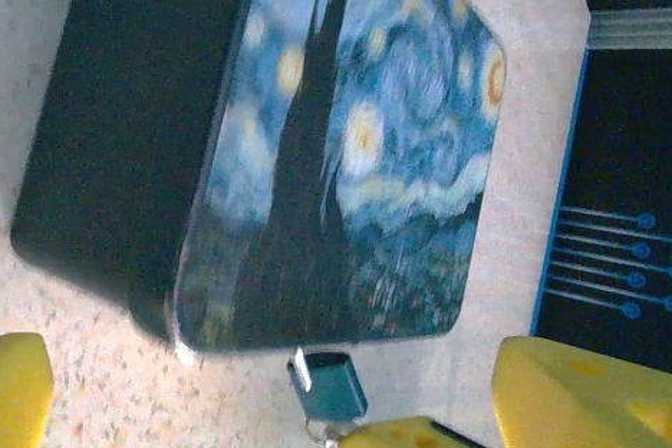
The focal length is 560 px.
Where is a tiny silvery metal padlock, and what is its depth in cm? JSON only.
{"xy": [328, 388], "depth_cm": 20.4}
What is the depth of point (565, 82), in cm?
65.3
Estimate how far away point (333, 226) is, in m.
0.15
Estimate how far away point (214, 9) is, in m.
0.12
